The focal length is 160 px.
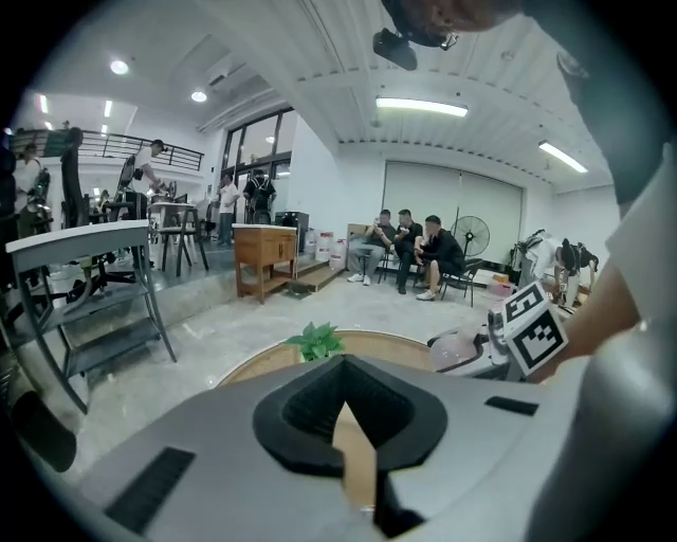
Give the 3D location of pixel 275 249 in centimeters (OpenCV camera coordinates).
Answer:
(-64.0, -22.2, 150.7)

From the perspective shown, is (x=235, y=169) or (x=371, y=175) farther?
(x=235, y=169)

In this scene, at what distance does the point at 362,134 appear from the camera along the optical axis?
2600 mm

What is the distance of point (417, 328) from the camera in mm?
1279

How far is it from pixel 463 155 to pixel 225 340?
4675mm

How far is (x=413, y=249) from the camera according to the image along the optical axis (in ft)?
7.21

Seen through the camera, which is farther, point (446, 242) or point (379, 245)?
point (379, 245)

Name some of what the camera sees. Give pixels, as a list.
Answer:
- container [457, 350]

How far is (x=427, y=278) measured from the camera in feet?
7.71

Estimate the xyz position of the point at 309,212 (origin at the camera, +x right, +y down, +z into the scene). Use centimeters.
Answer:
(-73.3, -141.7, 362.9)

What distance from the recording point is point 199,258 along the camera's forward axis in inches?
71.97

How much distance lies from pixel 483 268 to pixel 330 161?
169.44 inches

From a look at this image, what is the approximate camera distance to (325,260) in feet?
9.55

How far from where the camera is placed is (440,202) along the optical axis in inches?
115.37

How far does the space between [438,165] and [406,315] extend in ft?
10.71

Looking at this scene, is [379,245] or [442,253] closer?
[442,253]

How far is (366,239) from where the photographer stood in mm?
2733

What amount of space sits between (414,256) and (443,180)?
2.15 m
